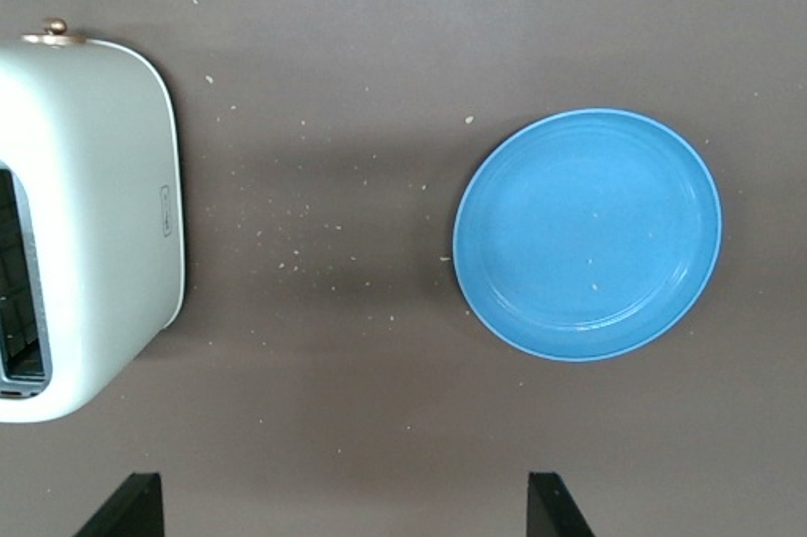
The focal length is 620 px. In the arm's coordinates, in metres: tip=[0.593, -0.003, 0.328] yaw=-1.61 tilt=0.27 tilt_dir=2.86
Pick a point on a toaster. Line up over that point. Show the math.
Toaster: pixel (42, 133)
Going straight down, the gripper lands at: (400, 184)
Gap right in the picture ≈ -0.178 m
Gap up in the picture ≈ 0.067 m
Picture right, in the arm's axes = (cos(yaw), sin(yaw)) = (cos(-1.61), sin(-1.61)) = (-0.039, -0.999)
Picture up, in the arm's axes = (-sin(yaw), cos(yaw)) = (0.999, -0.039)
Move = gap right × picture right + gap up × picture up = -0.178 × (-0.039, -0.999) + 0.067 × (0.999, -0.039) = (0.074, 0.175) m
Goal = tip + move = (0.593, -0.003) + (0.074, 0.175) = (0.667, 0.172) m
Length of the move = √(0.074² + 0.175²) = 0.190 m
Lined up before moving (within 0.02 m)? 0.190 ≥ 0.02, so no
